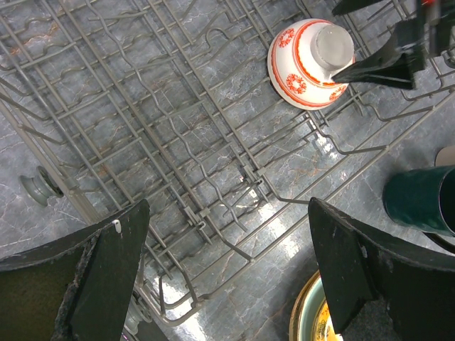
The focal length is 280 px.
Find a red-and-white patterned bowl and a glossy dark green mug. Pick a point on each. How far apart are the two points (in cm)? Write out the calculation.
Red-and-white patterned bowl: at (306, 84), depth: about 32.3 cm
Glossy dark green mug: at (419, 195), depth: about 33.9 cm
Offset across the image: about 19.5 cm
Depth offset = 33.9 - 32.3 = 1.6 cm
Distance = sqrt(offset across the image^2 + depth offset^2) = sqrt(19.5^2 + 1.6^2) = 19.6 cm
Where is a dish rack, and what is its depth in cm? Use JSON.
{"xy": [138, 99], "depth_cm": 31.0}
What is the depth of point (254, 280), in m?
0.335
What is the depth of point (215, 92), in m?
0.338
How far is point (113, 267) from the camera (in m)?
0.105
